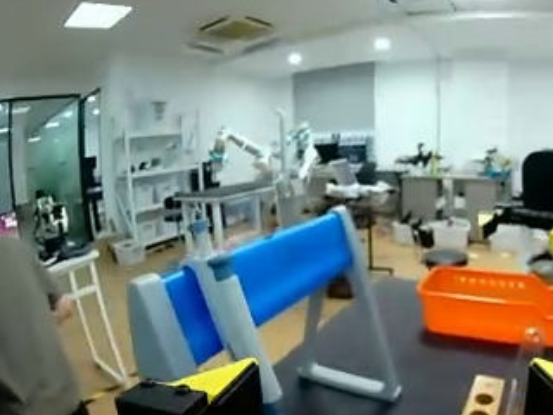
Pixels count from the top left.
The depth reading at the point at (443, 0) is 3.0 m.
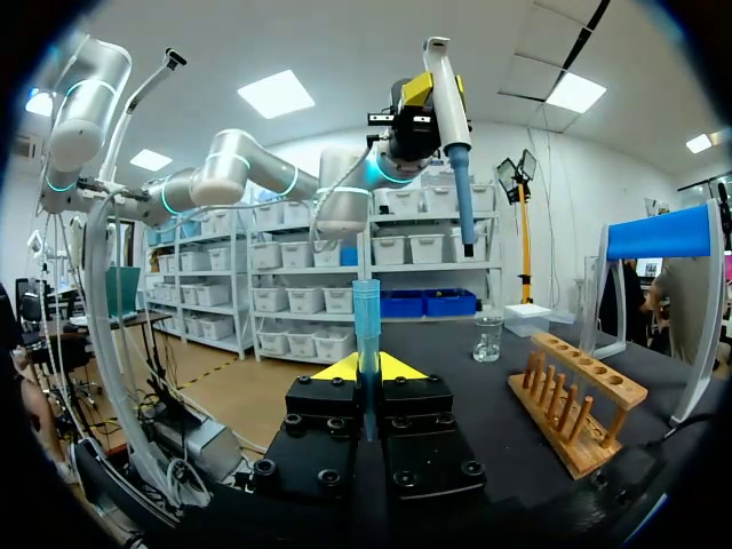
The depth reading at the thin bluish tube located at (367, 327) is 0.1 m.
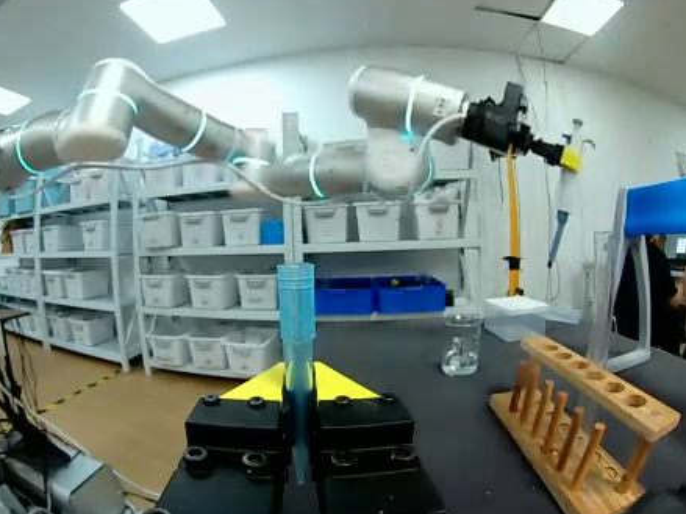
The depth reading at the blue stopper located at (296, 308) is 0.1 m.
